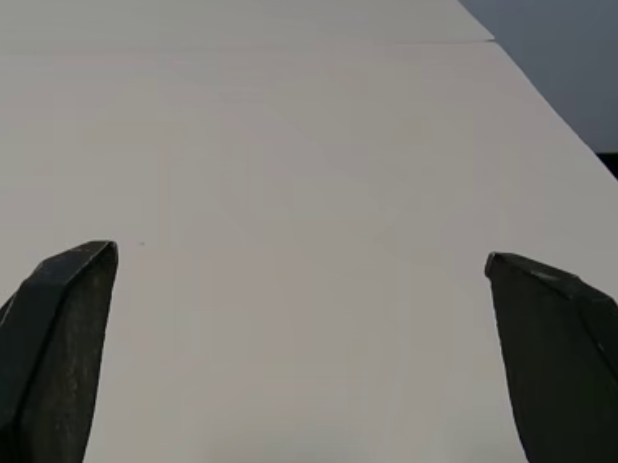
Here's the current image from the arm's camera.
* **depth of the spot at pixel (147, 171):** 32.0 cm
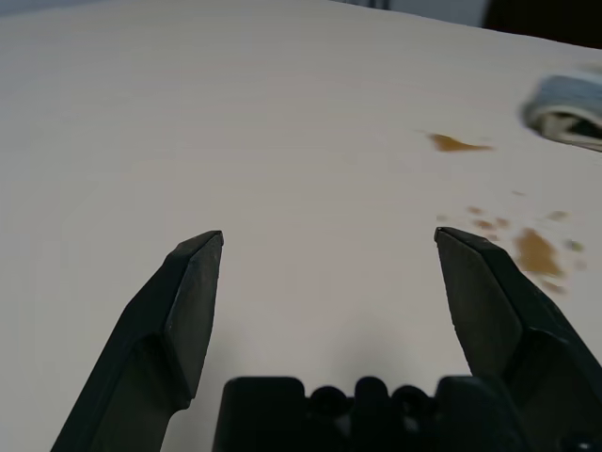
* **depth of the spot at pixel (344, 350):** 19.1 cm
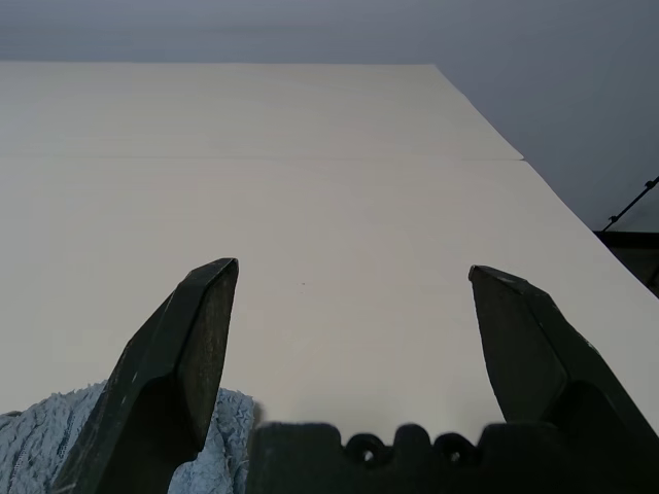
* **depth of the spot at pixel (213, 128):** 48.4 cm
